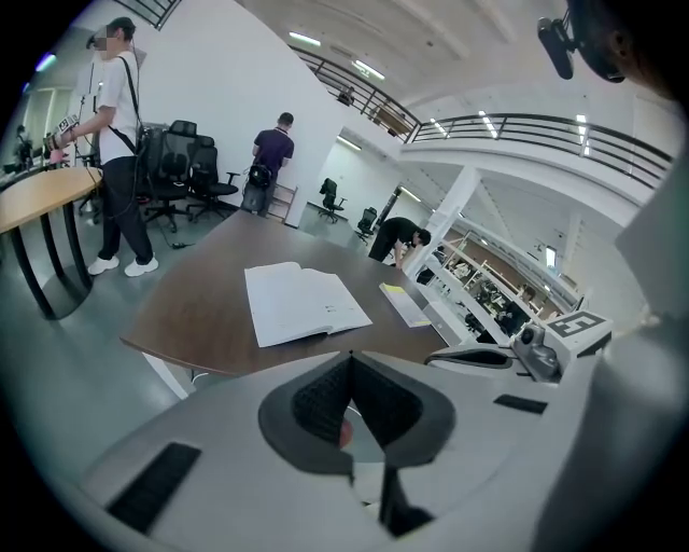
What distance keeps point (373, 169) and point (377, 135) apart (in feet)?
4.761

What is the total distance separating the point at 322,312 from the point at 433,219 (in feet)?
8.672

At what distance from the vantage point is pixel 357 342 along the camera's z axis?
0.446 m

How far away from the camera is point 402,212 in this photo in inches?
230.48

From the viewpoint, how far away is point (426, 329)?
684 mm

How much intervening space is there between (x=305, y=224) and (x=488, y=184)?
156.48 inches

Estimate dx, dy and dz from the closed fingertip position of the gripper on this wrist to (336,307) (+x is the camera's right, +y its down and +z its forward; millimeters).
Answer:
(-40, 54, 395)

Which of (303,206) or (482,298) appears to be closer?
(303,206)

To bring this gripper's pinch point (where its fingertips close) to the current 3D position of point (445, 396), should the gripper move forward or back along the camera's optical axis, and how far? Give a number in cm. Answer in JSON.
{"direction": "back", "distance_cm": 6.0}

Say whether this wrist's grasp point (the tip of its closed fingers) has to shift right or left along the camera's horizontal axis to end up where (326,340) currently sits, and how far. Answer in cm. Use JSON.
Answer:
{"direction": "left", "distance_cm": 6.0}

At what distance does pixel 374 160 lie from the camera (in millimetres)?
4600

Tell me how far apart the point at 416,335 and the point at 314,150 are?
9.089ft

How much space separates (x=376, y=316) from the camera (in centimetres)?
58.8

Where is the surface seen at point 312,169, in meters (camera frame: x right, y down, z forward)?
(-0.540, -1.657, 2.307)

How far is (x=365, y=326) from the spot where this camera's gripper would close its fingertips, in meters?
0.428

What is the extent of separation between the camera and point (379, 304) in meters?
0.670

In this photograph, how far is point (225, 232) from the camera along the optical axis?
0.551m

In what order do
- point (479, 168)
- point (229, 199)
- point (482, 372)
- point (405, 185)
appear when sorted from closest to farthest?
point (482, 372) → point (479, 168) → point (229, 199) → point (405, 185)

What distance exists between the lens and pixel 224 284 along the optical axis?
374 mm

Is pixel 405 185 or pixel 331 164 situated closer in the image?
pixel 331 164

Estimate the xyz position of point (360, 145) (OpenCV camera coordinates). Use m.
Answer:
(0.401, -3.869, 4.130)

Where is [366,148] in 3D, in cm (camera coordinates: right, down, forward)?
(61.5, -390.3, 430.3)

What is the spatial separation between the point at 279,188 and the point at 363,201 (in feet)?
12.111

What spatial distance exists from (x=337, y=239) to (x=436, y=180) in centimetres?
352.5

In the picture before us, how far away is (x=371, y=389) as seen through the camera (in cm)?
8.1

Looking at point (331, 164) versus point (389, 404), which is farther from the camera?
point (331, 164)

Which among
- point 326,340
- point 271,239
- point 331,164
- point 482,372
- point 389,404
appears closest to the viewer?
point 389,404
